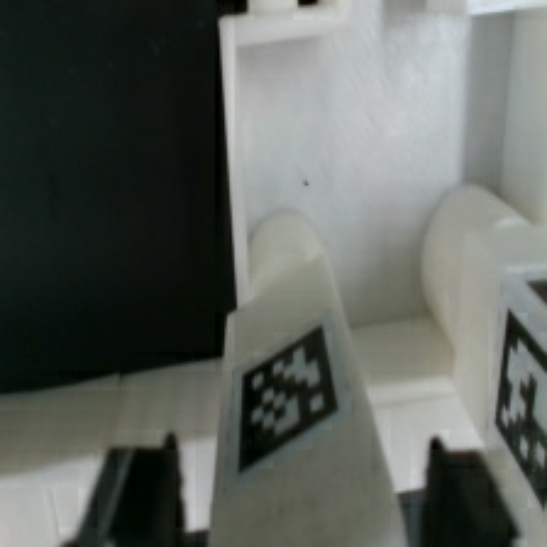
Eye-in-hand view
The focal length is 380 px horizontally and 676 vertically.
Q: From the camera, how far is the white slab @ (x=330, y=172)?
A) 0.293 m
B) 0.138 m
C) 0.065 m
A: B)
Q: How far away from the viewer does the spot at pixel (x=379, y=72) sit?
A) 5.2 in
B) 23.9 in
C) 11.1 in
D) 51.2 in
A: A)
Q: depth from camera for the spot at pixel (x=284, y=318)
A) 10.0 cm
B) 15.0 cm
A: A)
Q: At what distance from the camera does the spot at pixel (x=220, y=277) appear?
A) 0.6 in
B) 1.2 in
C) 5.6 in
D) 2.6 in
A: C)
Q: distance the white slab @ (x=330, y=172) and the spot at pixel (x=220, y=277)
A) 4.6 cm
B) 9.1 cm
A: A)
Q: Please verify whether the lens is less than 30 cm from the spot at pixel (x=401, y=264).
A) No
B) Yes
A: B)
